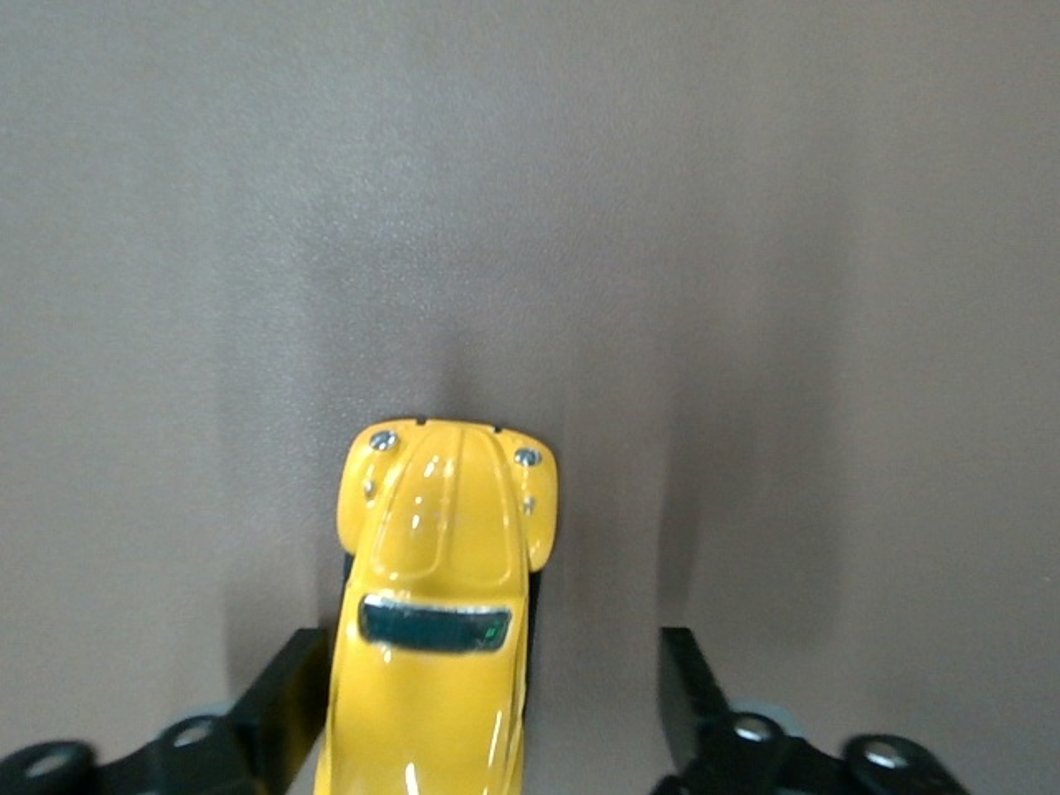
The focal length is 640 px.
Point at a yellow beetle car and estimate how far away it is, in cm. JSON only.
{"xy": [448, 504], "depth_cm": 12.7}
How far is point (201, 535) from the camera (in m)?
0.148
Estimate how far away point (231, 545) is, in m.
0.149
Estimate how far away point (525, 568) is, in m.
0.132
